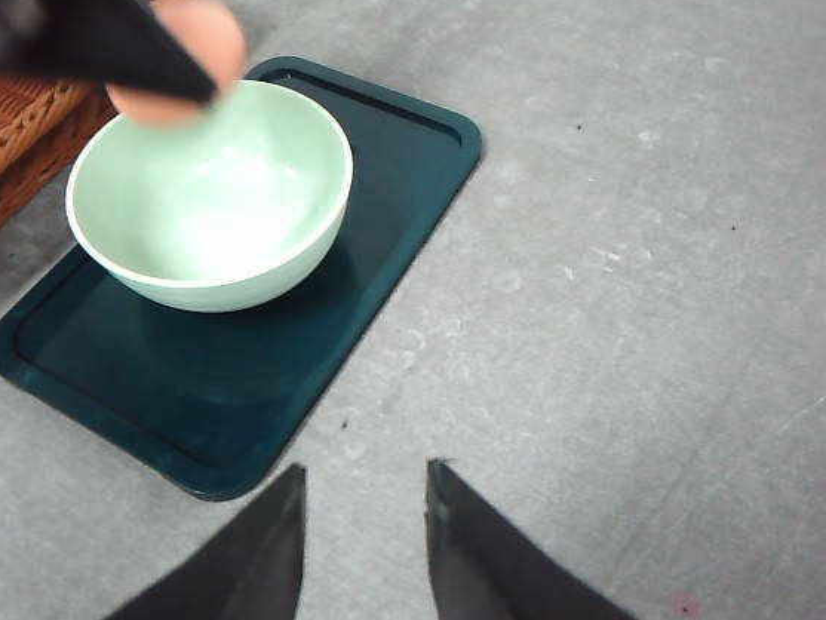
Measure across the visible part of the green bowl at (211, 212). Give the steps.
Actual size ≈ 12.8 cm
Edges: (79, 242), (352, 162)
Size in pixels = √((352 - 79)² + (242 - 162)²) = 284 px
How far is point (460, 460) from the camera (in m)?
0.304
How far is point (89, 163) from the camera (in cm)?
32.5
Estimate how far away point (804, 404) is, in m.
0.312
